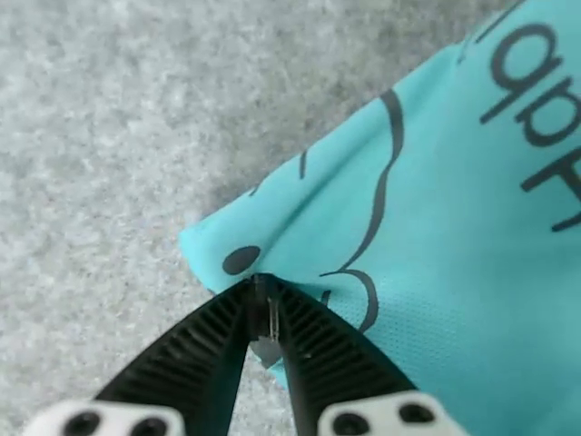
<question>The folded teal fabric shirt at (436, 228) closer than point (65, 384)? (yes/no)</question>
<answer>Yes.</answer>
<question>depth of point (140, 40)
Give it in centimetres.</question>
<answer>10.2 cm.</answer>
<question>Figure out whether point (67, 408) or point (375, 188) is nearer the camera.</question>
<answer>Point (67, 408).</answer>
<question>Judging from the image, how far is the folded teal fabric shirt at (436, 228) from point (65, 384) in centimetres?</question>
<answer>13.1 cm.</answer>
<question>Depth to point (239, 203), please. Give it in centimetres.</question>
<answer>11.3 cm.</answer>
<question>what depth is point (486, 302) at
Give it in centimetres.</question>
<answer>11.6 cm.</answer>
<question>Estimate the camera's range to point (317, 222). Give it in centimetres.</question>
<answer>11.3 cm.</answer>
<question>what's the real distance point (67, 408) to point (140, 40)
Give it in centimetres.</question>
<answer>8.3 cm.</answer>
